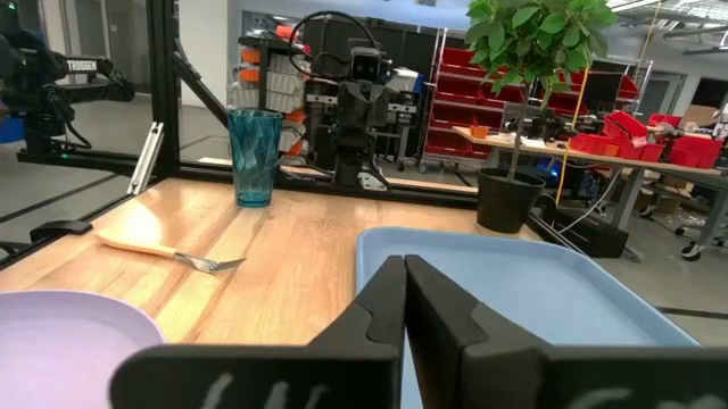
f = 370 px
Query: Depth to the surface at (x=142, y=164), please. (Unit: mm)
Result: about 623mm
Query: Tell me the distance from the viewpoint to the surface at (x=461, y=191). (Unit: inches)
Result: about 31.1in
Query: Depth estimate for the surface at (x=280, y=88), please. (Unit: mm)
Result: about 2399mm
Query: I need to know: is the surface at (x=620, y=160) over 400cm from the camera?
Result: no
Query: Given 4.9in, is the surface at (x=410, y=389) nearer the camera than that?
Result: no
